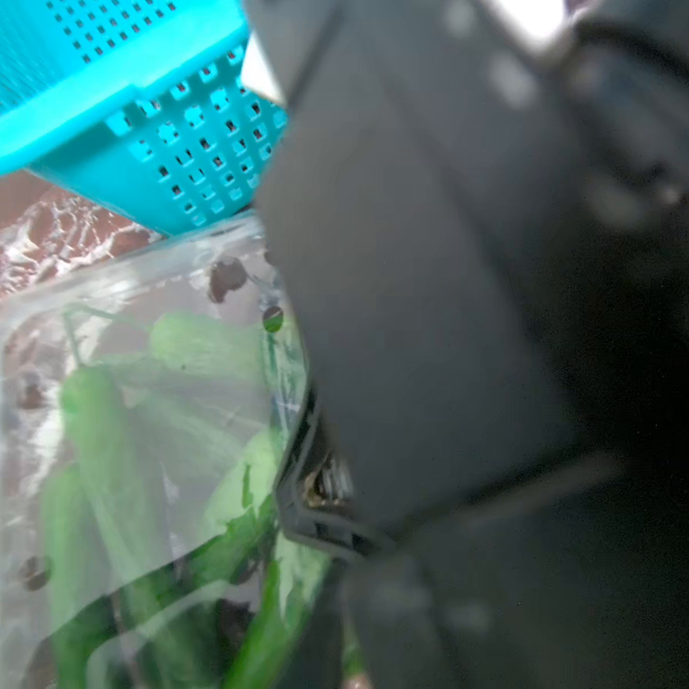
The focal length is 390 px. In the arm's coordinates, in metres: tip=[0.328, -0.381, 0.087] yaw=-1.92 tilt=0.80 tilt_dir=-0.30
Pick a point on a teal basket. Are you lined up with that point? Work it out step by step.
Teal basket: at (98, 94)
Spot straight below the gripper: (382, 530)
Offset right in the image ≈ -0.066 m
Offset up in the image ≈ 0.103 m
Image right, in the arm's axes = (cos(yaw), sin(yaw)) = (cos(-1.92), sin(-1.92)) = (-0.342, -0.940)
Image up, in the arm's axes = (-sin(yaw), cos(yaw)) = (0.940, -0.342)
Move = offset right × image right + offset up × image up = -0.066 × (-0.342, -0.940) + 0.103 × (0.940, -0.342) = (0.119, 0.027) m
New position = tip + move = (0.328, -0.381) + (0.119, 0.027) = (0.447, -0.354) m
Distance to move = √(0.119² + 0.027²) = 0.122 m
Lined up (within 0.02 m)? 0.122 ≥ 0.02, so no
